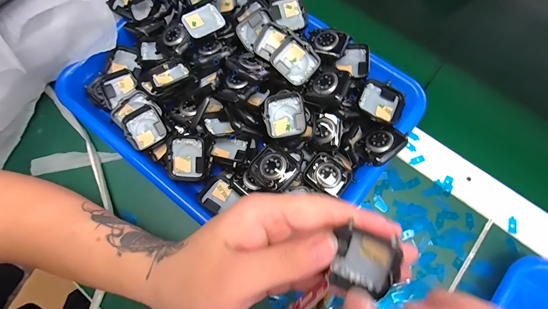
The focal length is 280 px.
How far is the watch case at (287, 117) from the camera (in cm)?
26.9
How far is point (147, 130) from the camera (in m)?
0.285
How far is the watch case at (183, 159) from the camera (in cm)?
27.3
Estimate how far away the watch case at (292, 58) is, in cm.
27.7
